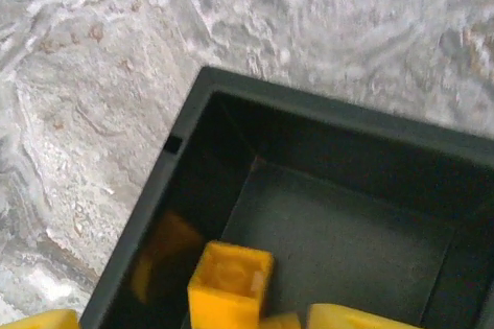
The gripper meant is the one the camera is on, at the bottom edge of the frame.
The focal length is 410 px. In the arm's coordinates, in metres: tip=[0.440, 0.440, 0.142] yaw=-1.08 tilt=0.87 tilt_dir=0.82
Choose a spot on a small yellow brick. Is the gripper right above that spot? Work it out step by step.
Small yellow brick: at (230, 288)
Spot straight below the gripper: (275, 325)
Error right in the picture ≈ -0.017 m
Error up in the picture ≈ 0.016 m
Picture right, in the arm's axes = (cos(yaw), sin(yaw)) = (cos(-1.08), sin(-1.08)) = (0.471, -0.882)
Picture up, in the arm's axes = (-sin(yaw), cos(yaw)) = (0.882, 0.471)
Move = error right × picture right + error up × picture up = -0.017 × (0.471, -0.882) + 0.016 × (0.882, 0.471) = (0.006, 0.023) m
Target = tip + move = (0.440, 0.440) + (0.006, 0.023) = (0.446, 0.463) m
Length of the move = √(0.006² + 0.023²) = 0.024 m
Lined up (within 0.02 m)? 0.024 ≥ 0.02, so no
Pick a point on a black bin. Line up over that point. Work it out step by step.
Black bin: at (344, 234)
Spot straight below the gripper: (275, 325)
Error right in the picture ≈ 0.034 m
Error up in the picture ≈ 0.040 m
Picture right, in the arm's axes = (cos(yaw), sin(yaw)) = (cos(-1.08), sin(-1.08)) = (0.471, -0.882)
Picture up, in the arm's axes = (-sin(yaw), cos(yaw)) = (0.882, 0.471)
Move = error right × picture right + error up × picture up = 0.034 × (0.471, -0.882) + 0.040 × (0.882, 0.471) = (0.051, -0.011) m
Target = tip + move = (0.440, 0.440) + (0.051, -0.011) = (0.491, 0.429) m
Length of the move = √(0.051² + (-0.011)²) = 0.052 m
Lined up before the move (within 0.02 m)? 0.052 ≥ 0.02, so no
